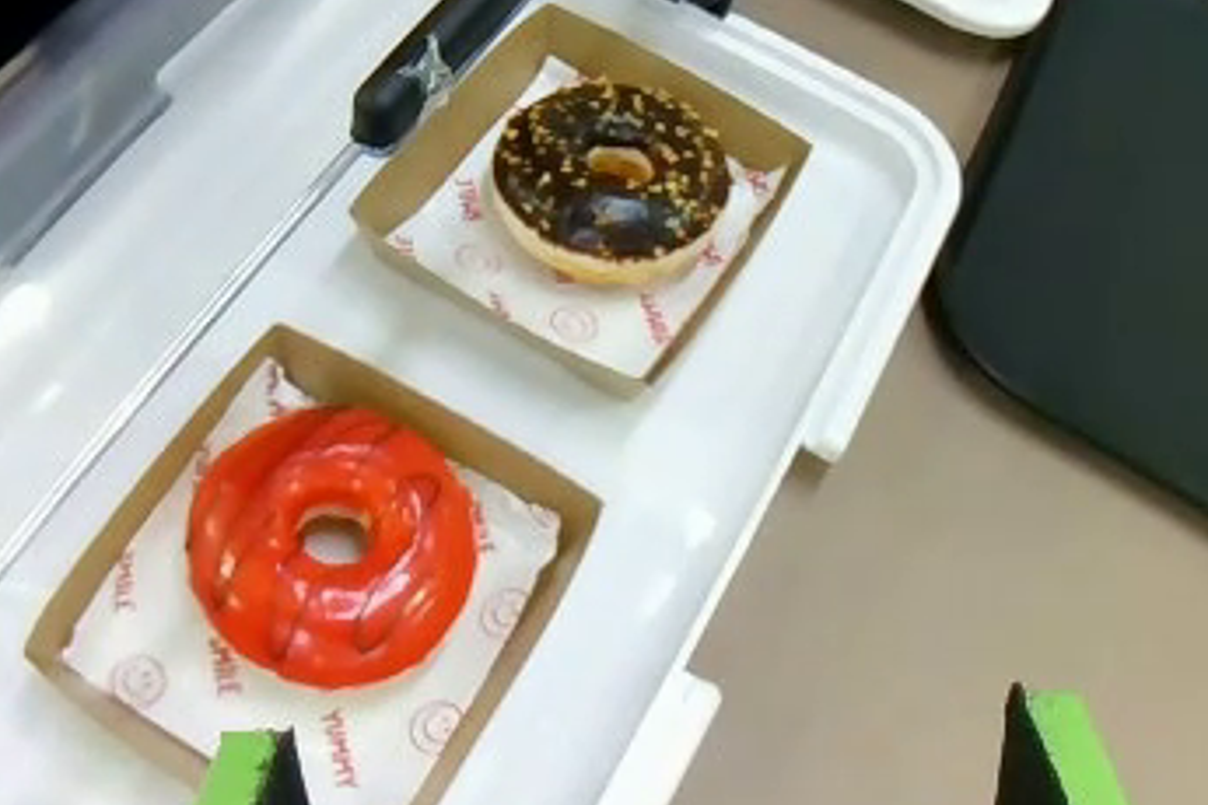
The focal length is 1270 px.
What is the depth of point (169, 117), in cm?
49.6
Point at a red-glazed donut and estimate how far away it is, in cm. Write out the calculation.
Location: (320, 621)
Edge pixels: (201, 481), (458, 609)
Size in pixels = sqrt((458 - 201)^2 + (609 - 481)^2) = 287 px
Actual size: about 9.0 cm
Depth = focal length * actual size / size in pixels = 1270 * 9.0 / 287 = 39.8 cm
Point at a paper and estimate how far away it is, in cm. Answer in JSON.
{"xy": [148, 645], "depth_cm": 38.6}
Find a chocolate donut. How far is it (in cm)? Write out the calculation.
Location: (607, 166)
Edge pixels: (506, 130), (710, 232)
Size in pixels = sqrt((710 - 506)^2 + (232 - 130)^2) = 228 px
Actual size: about 8.8 cm
Depth = focal length * actual size / size in pixels = 1270 * 8.8 / 228 = 49.0 cm
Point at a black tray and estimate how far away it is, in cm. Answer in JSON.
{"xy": [1192, 253], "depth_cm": 55.5}
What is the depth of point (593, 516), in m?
0.41
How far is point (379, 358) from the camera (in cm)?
45.9
